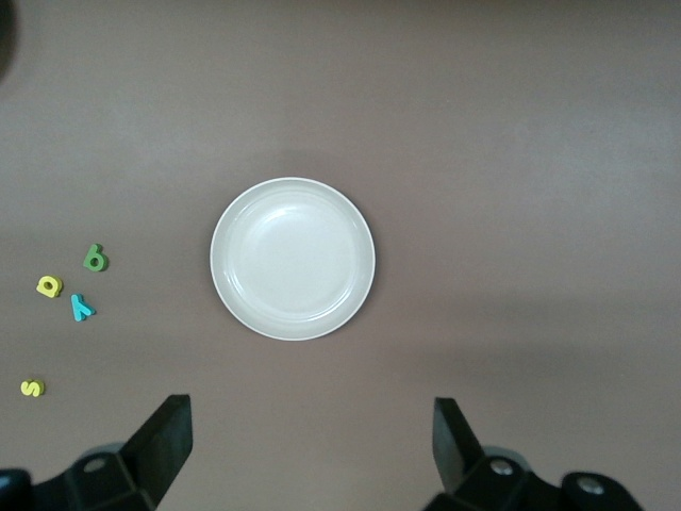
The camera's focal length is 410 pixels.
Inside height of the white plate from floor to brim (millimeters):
19
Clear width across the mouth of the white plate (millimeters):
188
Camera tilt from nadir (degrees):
6
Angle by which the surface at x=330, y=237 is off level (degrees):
2
